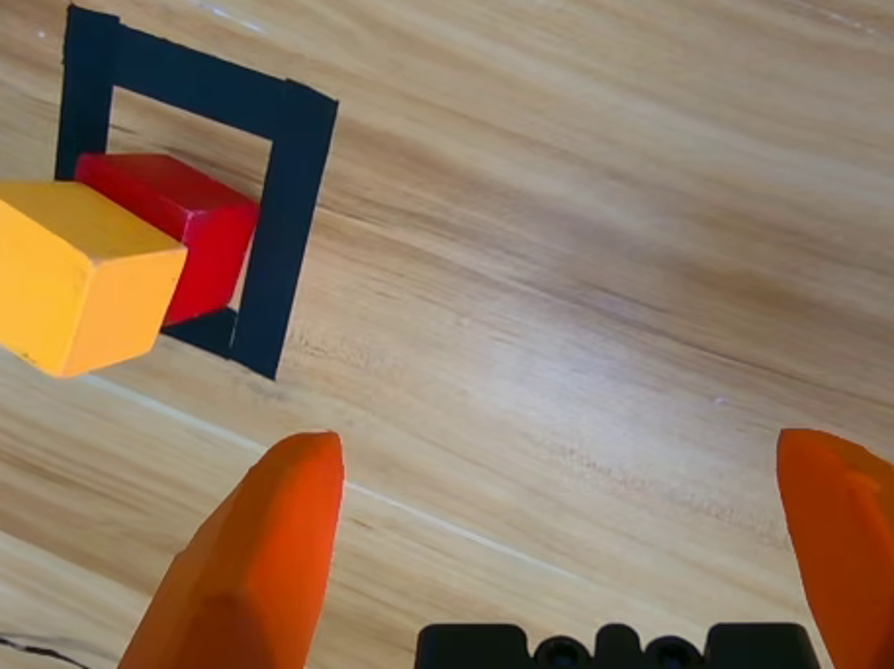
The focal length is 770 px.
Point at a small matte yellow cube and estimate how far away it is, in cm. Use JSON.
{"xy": [57, 272], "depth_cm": 19.9}
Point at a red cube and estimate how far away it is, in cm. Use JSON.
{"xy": [206, 214], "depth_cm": 23.8}
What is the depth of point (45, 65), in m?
0.268
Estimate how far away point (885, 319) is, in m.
0.235
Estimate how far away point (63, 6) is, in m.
0.260
